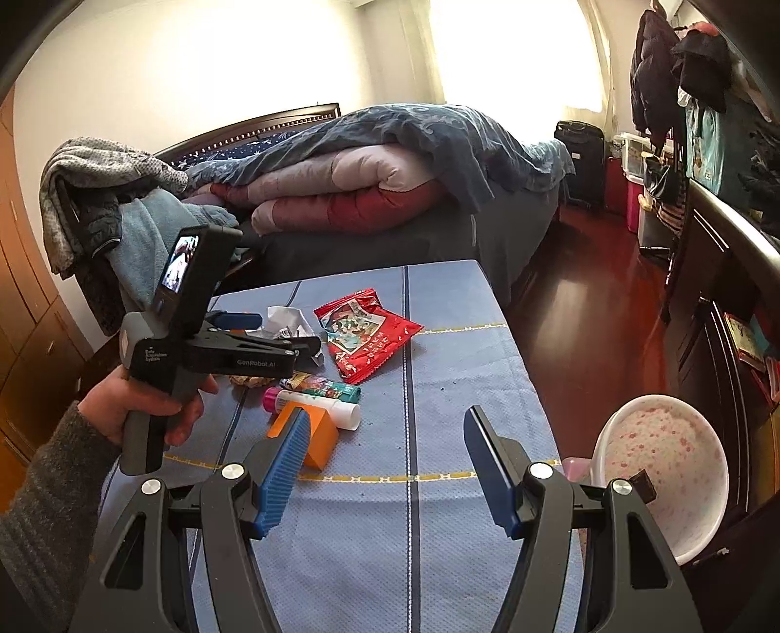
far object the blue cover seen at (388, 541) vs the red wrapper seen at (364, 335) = the red wrapper
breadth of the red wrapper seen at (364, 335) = 8 cm
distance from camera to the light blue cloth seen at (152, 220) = 54 cm
